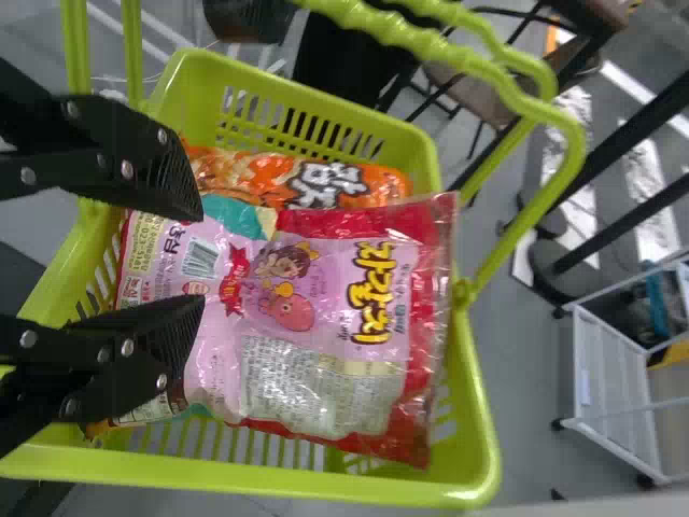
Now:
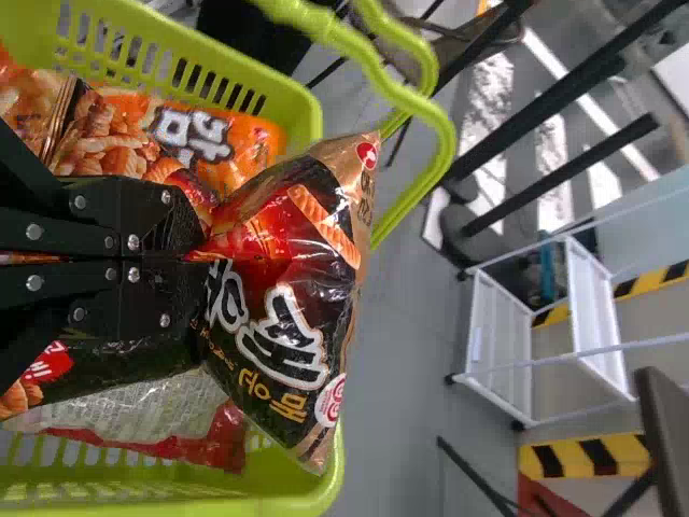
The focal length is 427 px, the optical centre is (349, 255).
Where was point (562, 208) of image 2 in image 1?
[665, 236]
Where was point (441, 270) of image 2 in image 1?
[535, 309]
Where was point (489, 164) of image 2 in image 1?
[576, 195]
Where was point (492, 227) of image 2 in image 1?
[587, 261]
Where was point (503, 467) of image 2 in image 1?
out of view
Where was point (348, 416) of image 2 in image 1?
hidden
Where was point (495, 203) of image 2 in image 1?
[587, 235]
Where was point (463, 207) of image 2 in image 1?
[552, 242]
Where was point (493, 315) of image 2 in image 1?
[599, 354]
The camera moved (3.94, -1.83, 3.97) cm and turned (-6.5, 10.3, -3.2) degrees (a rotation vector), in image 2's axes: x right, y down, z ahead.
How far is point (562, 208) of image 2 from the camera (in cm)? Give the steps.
Match in image 1: (665, 236)
Lens distortion: small
Corrected for the turn = (665, 236) rotated by (6.5, -10.3, 3.2) degrees = (563, 206)
Parallax in y = 206 − 208 = -2 px, too small to triangulate
Depth ≈ 300.3 cm
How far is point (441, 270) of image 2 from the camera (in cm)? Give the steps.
Match in image 1: (535, 309)
Lens distortion: small
Corrected for the turn = (535, 309) rotated by (6.5, -10.3, 3.2) degrees = (447, 266)
Parallax in x = 447 − 441 = 6 px, too small to triangulate
Depth ≈ 186.4 cm
